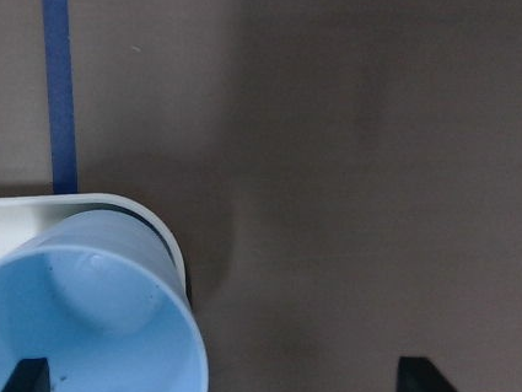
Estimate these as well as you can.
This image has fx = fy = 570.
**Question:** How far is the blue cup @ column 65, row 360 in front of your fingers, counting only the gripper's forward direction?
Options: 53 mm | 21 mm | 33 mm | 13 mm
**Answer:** 53 mm

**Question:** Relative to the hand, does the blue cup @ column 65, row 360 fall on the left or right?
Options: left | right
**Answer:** left

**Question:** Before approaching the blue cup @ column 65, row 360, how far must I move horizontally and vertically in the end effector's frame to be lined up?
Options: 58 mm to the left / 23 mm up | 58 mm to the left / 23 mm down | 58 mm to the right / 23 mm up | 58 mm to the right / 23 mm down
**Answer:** 58 mm to the left / 23 mm down

